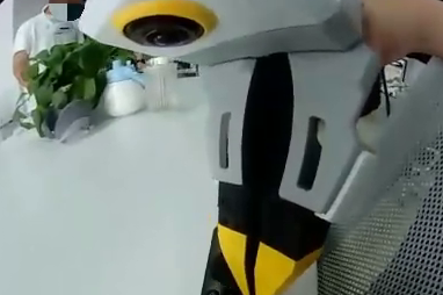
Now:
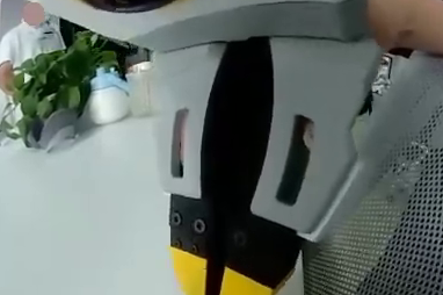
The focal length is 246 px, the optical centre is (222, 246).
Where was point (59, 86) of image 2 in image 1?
[74, 77]
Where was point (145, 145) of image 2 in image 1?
[160, 139]
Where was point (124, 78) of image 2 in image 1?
[141, 71]
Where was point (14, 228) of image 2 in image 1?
[26, 216]
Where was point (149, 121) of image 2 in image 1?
[166, 115]
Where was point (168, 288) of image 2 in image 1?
[180, 282]
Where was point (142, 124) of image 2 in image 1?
[158, 118]
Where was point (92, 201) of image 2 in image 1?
[105, 192]
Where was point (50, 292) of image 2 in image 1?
[60, 280]
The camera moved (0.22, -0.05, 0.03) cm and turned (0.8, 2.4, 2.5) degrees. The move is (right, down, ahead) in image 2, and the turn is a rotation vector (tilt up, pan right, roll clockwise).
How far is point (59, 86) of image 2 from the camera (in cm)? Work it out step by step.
Match in image 1: (74, 77)
Lens distortion: too large to triangulate
Estimated depth ≈ 40.9 cm
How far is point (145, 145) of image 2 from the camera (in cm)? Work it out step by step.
Match in image 1: (160, 139)
Lens distortion: too large to triangulate
Estimated depth ≈ 37.1 cm
